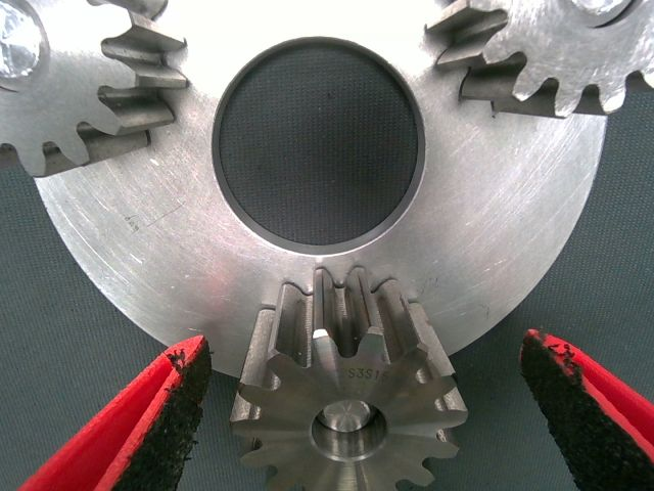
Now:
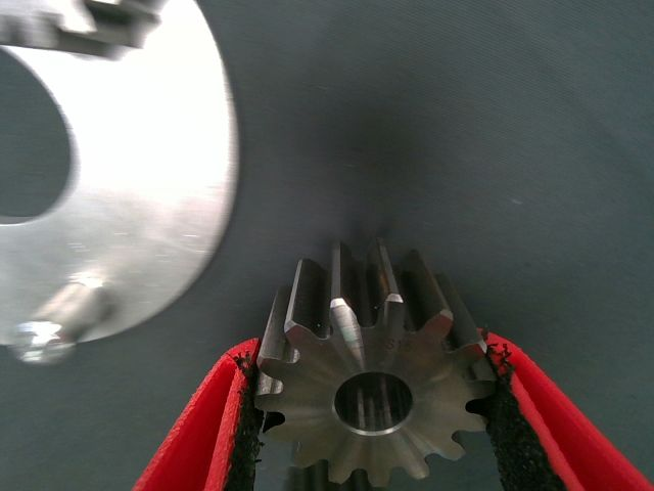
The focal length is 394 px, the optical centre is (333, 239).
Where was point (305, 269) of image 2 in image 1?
on the gripper
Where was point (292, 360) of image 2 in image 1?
on the gripper
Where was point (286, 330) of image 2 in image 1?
on the gripper
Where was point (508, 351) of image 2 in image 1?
on the gripper
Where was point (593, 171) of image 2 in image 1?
out of view
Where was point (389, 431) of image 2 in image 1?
moved
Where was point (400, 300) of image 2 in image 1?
on the gripper
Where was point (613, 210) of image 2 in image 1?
out of view
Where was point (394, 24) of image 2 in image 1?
out of view
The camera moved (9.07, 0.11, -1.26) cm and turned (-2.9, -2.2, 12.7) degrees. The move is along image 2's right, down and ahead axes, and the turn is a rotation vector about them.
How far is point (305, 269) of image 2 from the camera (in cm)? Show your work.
Same point in image 1: it moves with the camera, so can't triangulate
Depth ~ 10.0 cm
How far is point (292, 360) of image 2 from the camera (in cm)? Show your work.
Same point in image 1: it moves with the camera, so can't triangulate
Depth ~ 7.6 cm
